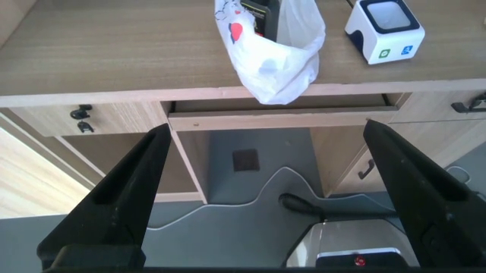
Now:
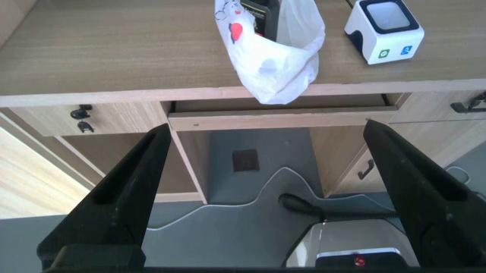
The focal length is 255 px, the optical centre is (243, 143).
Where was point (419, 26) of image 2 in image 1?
[420, 26]
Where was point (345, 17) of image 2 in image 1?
[346, 17]
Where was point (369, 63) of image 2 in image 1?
[369, 63]
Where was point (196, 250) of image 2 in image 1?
[196, 250]
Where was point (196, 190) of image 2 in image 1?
[196, 190]
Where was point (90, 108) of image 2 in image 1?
[90, 108]
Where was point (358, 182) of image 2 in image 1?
[359, 182]
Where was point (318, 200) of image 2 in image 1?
[318, 200]
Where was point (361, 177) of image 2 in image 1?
[361, 177]
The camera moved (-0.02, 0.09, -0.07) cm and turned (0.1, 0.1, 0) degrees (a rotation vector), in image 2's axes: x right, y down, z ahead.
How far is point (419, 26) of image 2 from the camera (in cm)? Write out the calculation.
In image 1: (420, 26)
Lens distortion: small
Corrected for the turn = (420, 26) rotated by (-0.1, -0.1, 0) degrees = (419, 27)
Shift in y = 27 - 26 = 1 px, too small to triangulate
Estimated depth: about 45.2 cm
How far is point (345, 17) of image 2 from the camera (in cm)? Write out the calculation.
In image 1: (346, 17)
Lens distortion: small
Corrected for the turn = (346, 17) rotated by (-0.1, -0.1, 0) degrees = (345, 18)
Shift in y = 18 - 17 = 1 px, too small to triangulate
Estimated depth: about 56.1 cm
